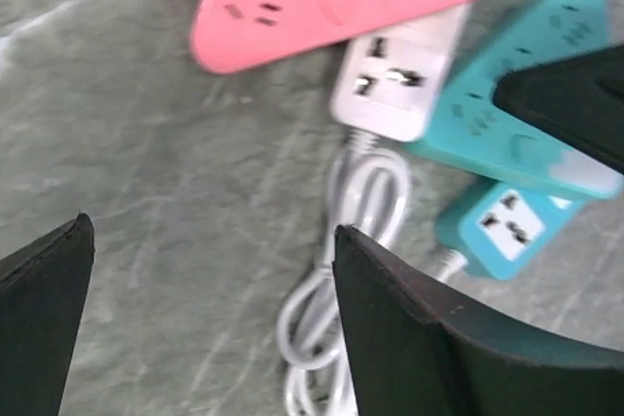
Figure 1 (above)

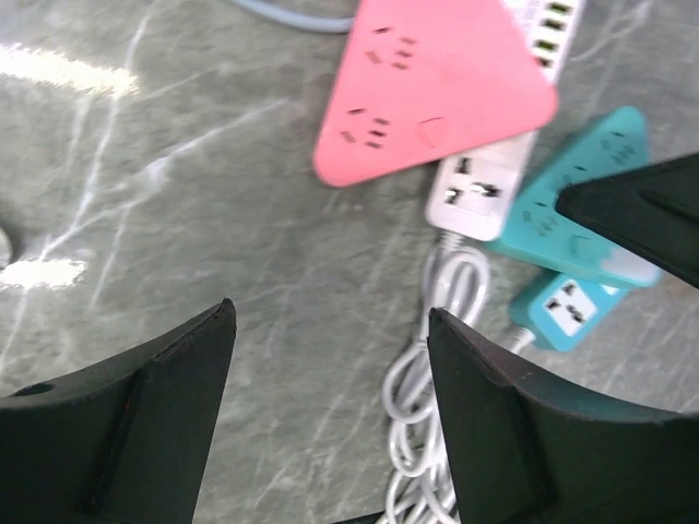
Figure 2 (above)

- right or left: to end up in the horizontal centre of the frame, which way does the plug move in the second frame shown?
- left
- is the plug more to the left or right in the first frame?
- right
